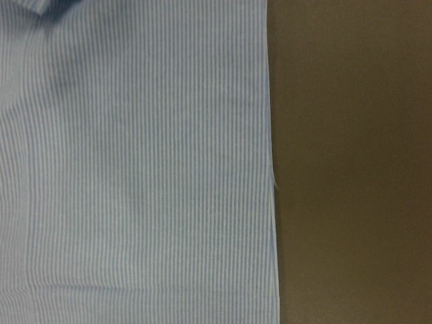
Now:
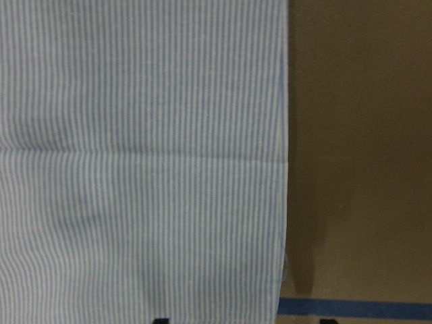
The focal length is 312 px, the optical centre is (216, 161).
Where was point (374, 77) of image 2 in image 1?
[339, 238]
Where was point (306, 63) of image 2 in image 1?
[289, 228]
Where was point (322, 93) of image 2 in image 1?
[302, 249]
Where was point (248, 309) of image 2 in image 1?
out of view
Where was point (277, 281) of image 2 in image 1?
out of view
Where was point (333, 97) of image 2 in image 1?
[310, 251]
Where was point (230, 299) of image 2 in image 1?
out of view
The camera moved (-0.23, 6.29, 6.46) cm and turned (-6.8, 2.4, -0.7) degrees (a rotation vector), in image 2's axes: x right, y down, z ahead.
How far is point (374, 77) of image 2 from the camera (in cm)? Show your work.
Match in image 1: (339, 238)
Lens distortion: small
Corrected for the turn = (339, 238) rotated by (6.8, -2.4, 0.7) degrees = (321, 200)
Shift in y = 200 - 77 = 123 px
Pixels from centre = 200 - 161 = 39 px
Depth = (focal length × move down - pixels from centre × move ahead) / shift = (312 × 6.29 - 39 × 6.46) / 123 = (1962.48 - 251.94) / 123 = 1710.54 / 123 = 13.9 cm
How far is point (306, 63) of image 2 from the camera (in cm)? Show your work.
Match in image 1: (289, 228)
Lens distortion: small
Corrected for the turn = (289, 228) rotated by (6.8, -2.4, 0.7) degrees = (274, 190)
Shift in y = 190 - 63 = 127 px
Pixels from centre = 190 - 161 = 29 px
Depth = (focal length × move down - pixels from centre × move ahead) / shift = (312 × 6.29 - 29 × 6.46) / 127 = (1962.48 - 187.34) / 127 = 1775.14 / 127 = 14.0 cm
